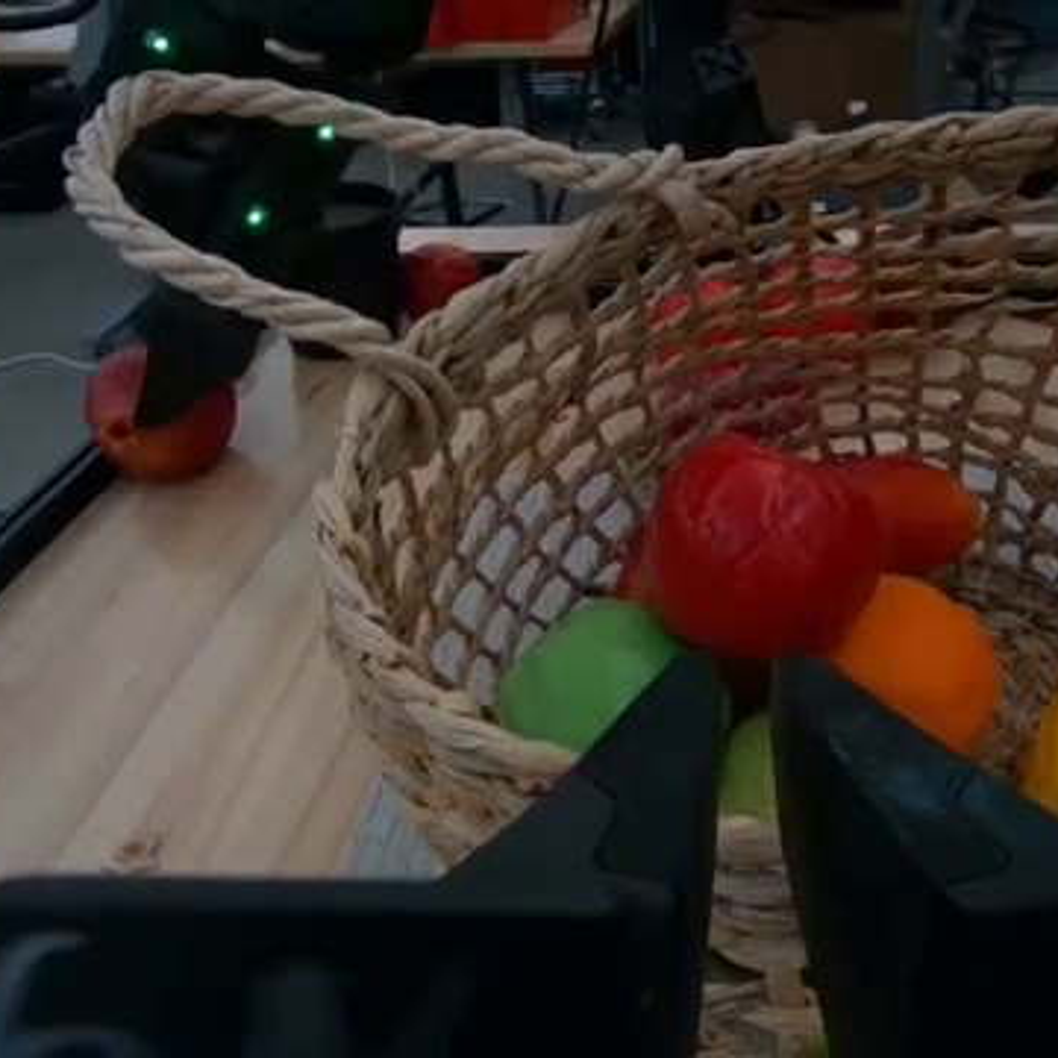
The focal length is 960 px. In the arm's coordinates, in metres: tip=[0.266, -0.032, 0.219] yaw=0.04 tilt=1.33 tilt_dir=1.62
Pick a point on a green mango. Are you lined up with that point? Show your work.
Green mango: pixel (589, 665)
Where the gripper would land if it went straight down: below the image
Gap right in the image ~ -0.041 m
Gap up in the image ~ 0.159 m
Image right, in the arm's axes = (cos(yaw), sin(yaw)) = (cos(0.04), sin(0.04)) = (0.999, 0.040)
Image up, in the arm's axes = (-sin(yaw), cos(yaw)) = (-0.040, 0.999)
Move = gap right * image right + gap up * image up = -0.041 * (0.999, 0.040) + 0.159 * (-0.040, 0.999) = (-0.047, 0.157) m
Goal = tip + move = (0.266, -0.032) + (-0.047, 0.157) = (0.219, 0.125) m
Distance to move = sqrt((-0.047)**2 + 0.157**2) = 0.164 m
Lined up (within 0.02 m)? 0.164 >= 0.02, so no
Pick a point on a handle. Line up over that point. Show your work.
Handle: pixel (151, 98)
Where the gripper would land if it went straight down: below the image
Gap right in the image ~ -0.157 m
Gap up in the image ~ 0.209 m
Image right, in the arm's axes = (cos(yaw), sin(yaw)) = (cos(0.04), sin(0.04)) = (0.999, 0.040)
Image up, in the arm's axes = (-sin(yaw), cos(yaw)) = (-0.040, 0.999)
Move = gap right * image right + gap up * image up = -0.157 * (0.999, 0.040) + 0.209 * (-0.040, 0.999) = (-0.165, 0.203) m
Goal = tip + move = (0.266, -0.032) + (-0.165, 0.203) = (0.101, 0.171) m
Distance to move = sqrt((-0.165)**2 + 0.203**2) = 0.262 m
Already lined up (within 0.02 m)? 0.262 >= 0.02, so no
